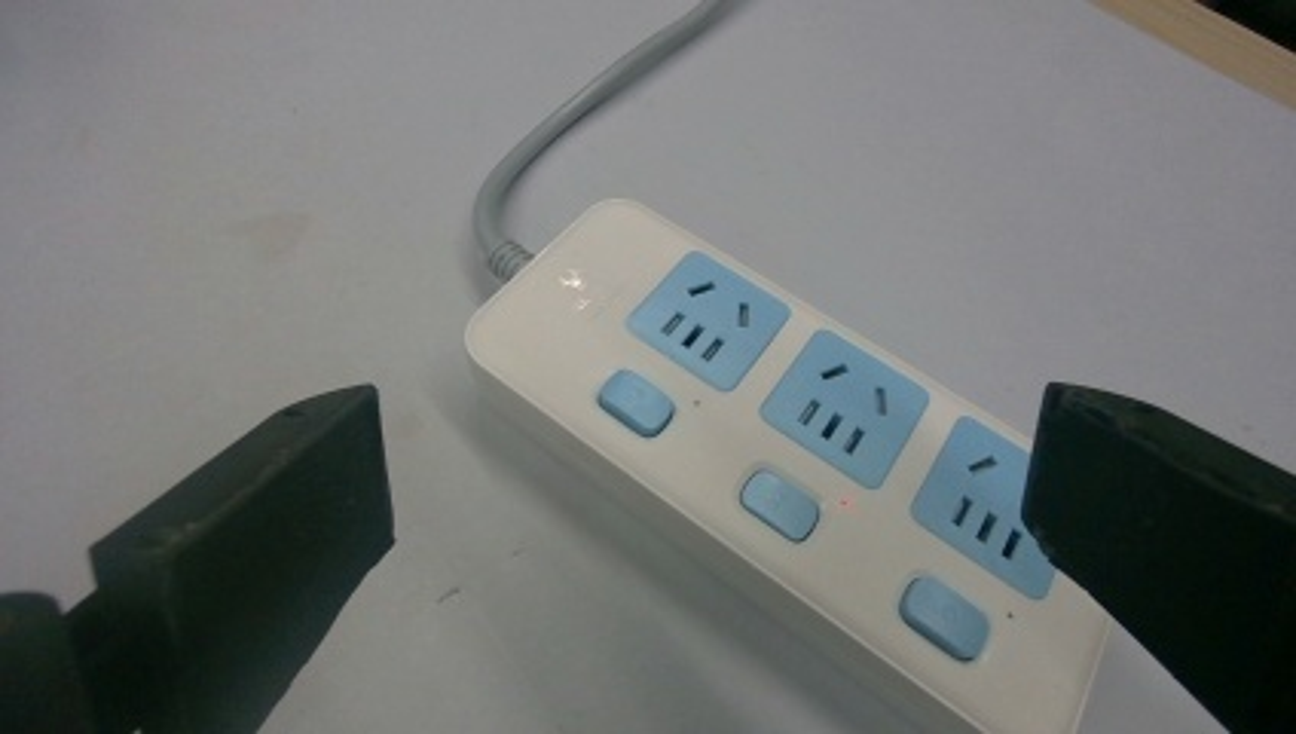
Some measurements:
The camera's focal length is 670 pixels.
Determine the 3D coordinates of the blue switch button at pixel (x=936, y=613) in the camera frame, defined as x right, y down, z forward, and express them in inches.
2.5, 2.1, 5.6
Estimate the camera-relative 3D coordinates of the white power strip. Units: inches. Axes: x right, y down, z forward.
1.7, 1.1, 6.2
